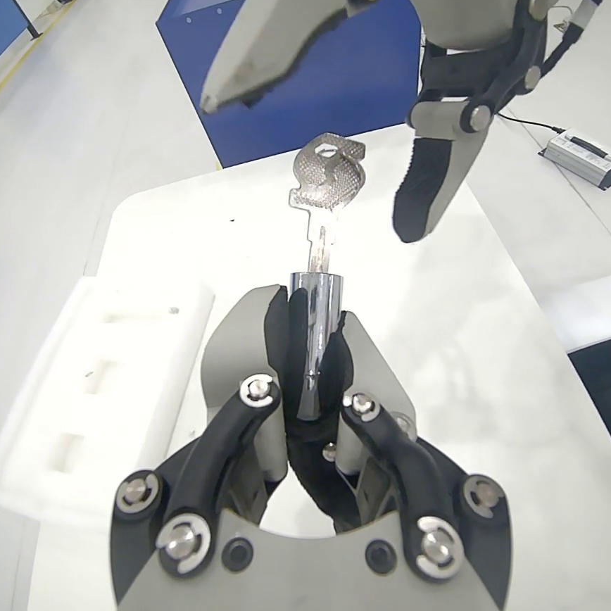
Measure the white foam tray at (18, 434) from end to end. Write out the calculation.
Actual size ≈ 29.0 cm
Edges: (46, 521), (154, 284)
Size in pixels = √((154 − 46)² + (521 − 284)²) = 260 px
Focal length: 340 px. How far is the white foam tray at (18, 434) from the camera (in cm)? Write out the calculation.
Depth = focal length × actual size / size in pixels = 340 × 29.0 / 260 = 37.9 cm
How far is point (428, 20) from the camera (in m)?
0.12
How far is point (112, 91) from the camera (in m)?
2.37
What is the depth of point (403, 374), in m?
0.37
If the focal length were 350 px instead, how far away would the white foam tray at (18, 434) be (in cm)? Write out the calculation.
Depth = focal length × actual size / size in pixels = 350 × 29.0 / 260 = 39.0 cm
